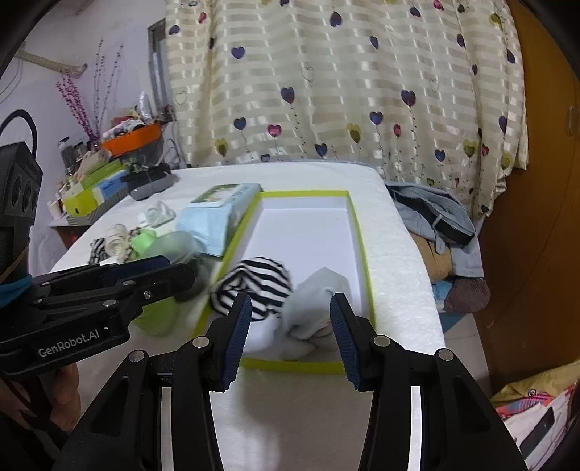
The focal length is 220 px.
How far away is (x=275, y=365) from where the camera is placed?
0.516 ft

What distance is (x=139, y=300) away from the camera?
0.319 ft

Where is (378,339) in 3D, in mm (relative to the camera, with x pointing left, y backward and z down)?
(-35, -76, 38)

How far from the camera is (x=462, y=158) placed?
0.609 meters

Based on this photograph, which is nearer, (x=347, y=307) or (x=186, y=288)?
(x=347, y=307)

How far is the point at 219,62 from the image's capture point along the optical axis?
541 mm

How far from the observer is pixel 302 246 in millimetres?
299

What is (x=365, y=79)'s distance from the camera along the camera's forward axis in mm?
535

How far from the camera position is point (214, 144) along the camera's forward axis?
0.721 m

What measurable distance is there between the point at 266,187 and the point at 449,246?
521 millimetres

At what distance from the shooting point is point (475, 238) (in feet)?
1.608

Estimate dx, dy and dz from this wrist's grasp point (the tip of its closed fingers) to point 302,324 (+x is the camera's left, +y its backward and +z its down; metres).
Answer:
(-0.009, -0.030, 0.025)

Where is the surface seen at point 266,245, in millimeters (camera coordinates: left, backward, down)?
(30, -309, 4)

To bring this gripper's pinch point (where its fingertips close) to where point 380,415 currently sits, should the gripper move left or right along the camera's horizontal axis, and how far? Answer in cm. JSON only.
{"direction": "right", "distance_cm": 2.4}

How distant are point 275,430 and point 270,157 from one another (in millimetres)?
786

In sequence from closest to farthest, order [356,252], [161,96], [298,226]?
[356,252], [298,226], [161,96]

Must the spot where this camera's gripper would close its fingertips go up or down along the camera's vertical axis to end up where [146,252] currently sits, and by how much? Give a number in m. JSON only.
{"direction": "up", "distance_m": 0.024}

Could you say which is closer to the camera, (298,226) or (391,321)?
(391,321)

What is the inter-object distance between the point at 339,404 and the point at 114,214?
66.4 cm

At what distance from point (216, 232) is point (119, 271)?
0.485 feet

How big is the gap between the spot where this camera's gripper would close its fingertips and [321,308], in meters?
0.036

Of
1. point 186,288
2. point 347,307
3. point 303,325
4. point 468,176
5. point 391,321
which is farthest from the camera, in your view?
point 468,176

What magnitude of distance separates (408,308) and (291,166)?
464 mm

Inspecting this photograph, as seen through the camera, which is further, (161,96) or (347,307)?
(161,96)

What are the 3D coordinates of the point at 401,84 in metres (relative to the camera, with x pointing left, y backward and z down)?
(-0.389, -0.553, -0.545)

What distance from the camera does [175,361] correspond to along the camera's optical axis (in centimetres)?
6.3

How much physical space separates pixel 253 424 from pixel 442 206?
2.418 feet
